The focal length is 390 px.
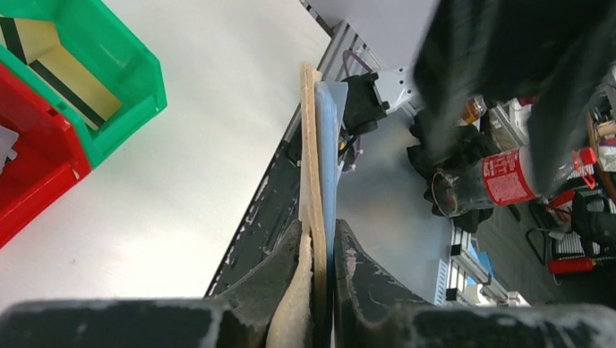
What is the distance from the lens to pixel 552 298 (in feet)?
11.650

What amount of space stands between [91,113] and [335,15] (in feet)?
1.929

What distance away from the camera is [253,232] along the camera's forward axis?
0.543 metres

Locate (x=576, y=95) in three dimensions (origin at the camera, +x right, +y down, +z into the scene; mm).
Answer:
(115, -34, 161)

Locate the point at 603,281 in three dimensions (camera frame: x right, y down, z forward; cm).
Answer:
(284.8, 103.5, 356.8)

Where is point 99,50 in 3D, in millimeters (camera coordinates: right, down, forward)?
(-231, -137, 439)

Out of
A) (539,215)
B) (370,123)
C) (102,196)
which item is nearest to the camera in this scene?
(102,196)

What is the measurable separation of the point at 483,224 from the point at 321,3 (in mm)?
2564

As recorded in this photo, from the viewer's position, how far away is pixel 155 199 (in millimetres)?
465

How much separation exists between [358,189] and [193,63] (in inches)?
14.17

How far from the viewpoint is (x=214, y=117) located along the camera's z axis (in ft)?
1.820

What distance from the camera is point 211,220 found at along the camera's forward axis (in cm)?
50.7

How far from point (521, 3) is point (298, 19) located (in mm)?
620

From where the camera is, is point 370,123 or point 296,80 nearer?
point 370,123

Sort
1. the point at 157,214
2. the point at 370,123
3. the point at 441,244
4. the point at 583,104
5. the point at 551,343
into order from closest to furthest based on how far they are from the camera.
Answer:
the point at 551,343, the point at 583,104, the point at 157,214, the point at 370,123, the point at 441,244

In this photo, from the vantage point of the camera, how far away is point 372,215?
2.409 feet

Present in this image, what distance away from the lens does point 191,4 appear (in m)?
0.583

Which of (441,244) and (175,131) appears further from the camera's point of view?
(441,244)

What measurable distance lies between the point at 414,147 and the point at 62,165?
702 mm

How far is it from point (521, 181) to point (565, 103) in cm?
62.5

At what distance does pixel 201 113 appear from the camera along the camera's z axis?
54.1 centimetres

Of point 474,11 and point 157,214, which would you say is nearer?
point 474,11

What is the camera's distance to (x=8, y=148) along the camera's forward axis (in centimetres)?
37.1
